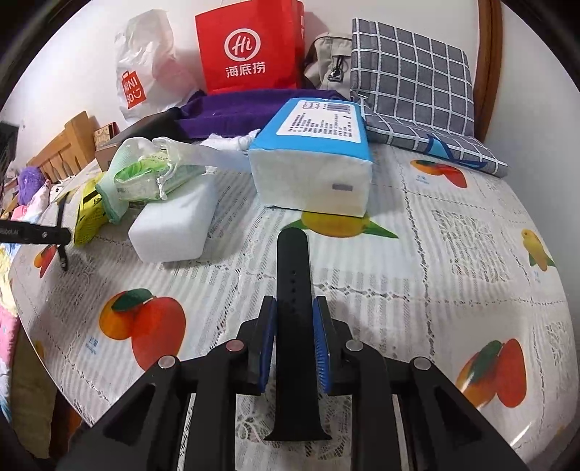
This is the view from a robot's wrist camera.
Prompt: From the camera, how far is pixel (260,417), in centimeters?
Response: Approximately 8.7 cm.

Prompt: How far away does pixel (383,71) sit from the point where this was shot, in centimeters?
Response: 28.5 cm.

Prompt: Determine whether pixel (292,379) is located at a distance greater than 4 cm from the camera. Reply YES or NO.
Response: YES

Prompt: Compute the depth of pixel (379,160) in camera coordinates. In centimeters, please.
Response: Around 23.9 cm.

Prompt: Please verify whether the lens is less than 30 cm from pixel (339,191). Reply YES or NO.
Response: YES

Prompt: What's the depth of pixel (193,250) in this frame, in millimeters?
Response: The camera is 141 mm from pixel (193,250).

